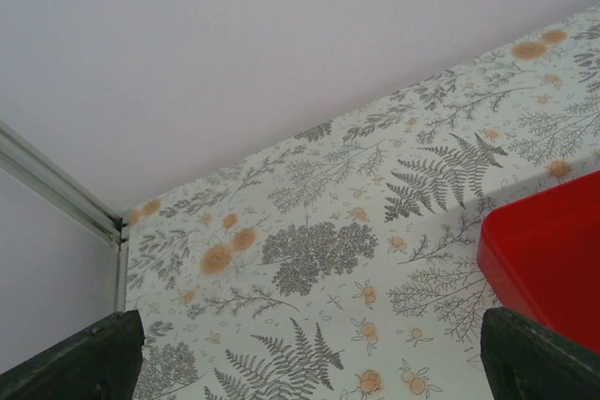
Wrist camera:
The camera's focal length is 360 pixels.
forward fingertip travel left to the red box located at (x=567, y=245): 199 mm
end effector lateral offset to the red box: Right by 229 mm
